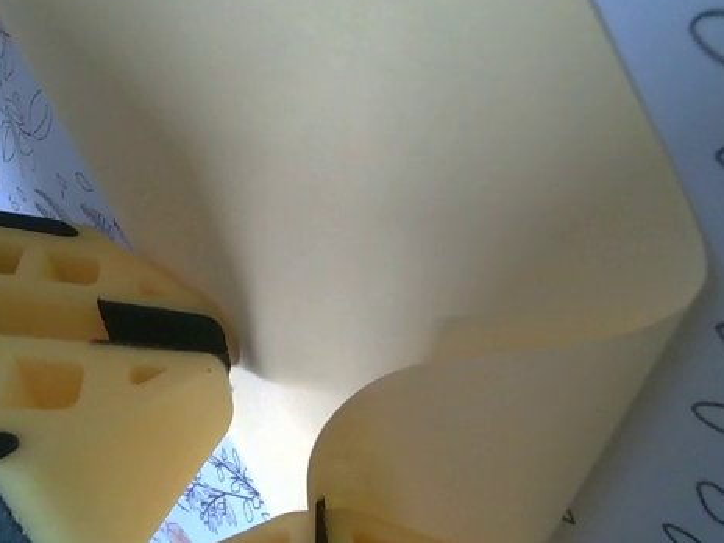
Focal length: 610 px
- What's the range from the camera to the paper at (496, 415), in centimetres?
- 7.3 centimetres.
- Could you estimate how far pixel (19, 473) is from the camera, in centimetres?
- 6.9 centimetres.
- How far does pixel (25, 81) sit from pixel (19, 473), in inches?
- 4.0 inches.
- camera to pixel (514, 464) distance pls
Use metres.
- 0.074 metres.
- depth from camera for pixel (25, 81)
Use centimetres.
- 13.7 centimetres.
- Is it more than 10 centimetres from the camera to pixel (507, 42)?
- No.
